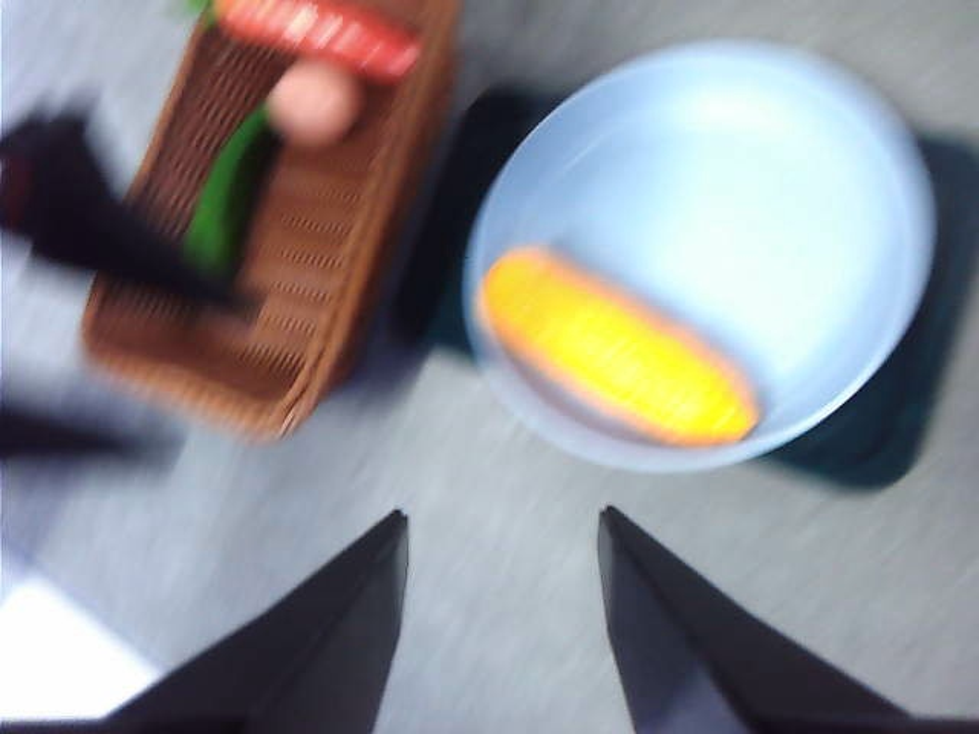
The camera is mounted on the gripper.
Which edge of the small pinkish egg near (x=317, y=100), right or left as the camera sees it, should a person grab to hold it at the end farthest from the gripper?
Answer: left
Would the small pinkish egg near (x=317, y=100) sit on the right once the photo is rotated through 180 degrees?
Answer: yes
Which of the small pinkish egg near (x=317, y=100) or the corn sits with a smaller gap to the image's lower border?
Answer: the corn
